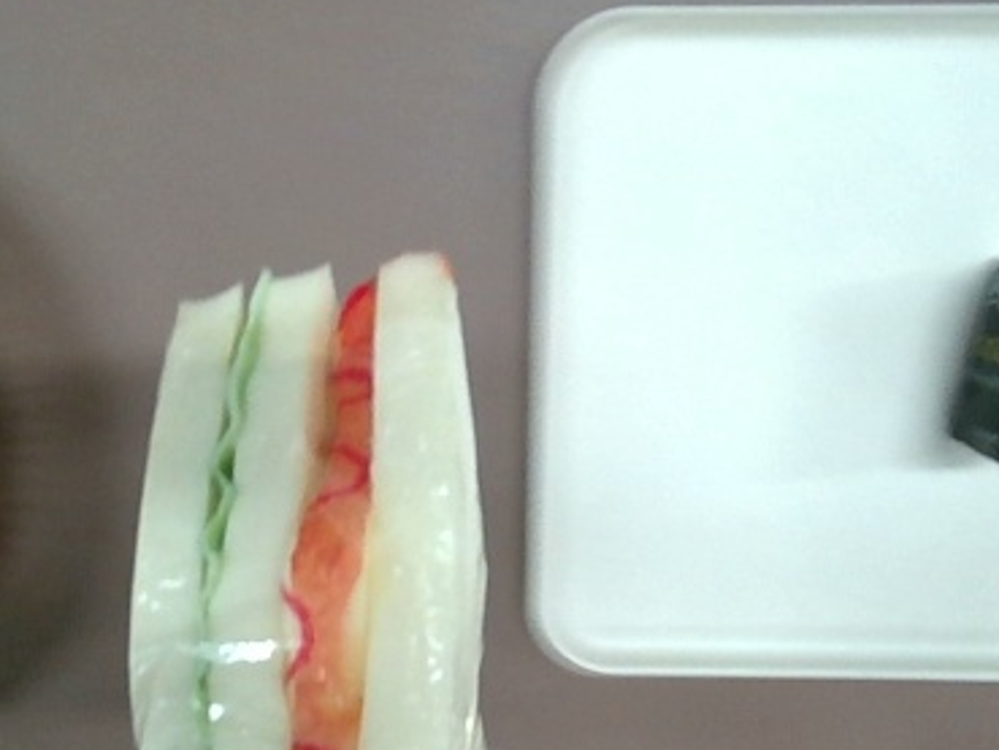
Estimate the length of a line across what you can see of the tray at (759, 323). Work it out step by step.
Physical span ~ 26.8 cm
Opposite edges: (912, 9), (912, 678)
Apparent span = 678 - 9 = 669 px
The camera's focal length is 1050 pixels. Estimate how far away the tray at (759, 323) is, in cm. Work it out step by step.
Depth = focal length * physical span / apparent span = 1050 * 26.8 / 669 = 42.1 cm
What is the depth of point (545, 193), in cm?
40.6
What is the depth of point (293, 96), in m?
0.403
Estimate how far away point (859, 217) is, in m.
0.402
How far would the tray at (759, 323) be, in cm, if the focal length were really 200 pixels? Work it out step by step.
Depth = focal length * physical span / apparent span = 200 * 26.8 / 669 = 8.0 cm
